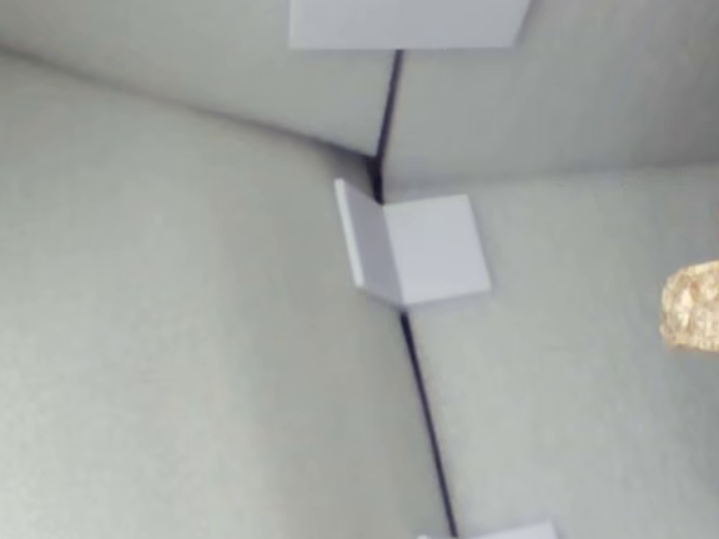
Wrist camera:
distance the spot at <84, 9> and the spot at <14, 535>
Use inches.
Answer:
9.2
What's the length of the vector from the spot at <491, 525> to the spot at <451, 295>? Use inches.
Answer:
6.1
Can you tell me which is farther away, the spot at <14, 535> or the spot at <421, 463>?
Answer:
spot at <421, 463>
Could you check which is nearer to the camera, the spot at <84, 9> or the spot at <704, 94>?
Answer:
spot at <84, 9>
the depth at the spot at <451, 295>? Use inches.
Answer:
24.2
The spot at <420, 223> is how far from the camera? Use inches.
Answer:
24.8
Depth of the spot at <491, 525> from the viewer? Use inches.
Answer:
22.3
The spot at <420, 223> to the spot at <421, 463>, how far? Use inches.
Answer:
6.6
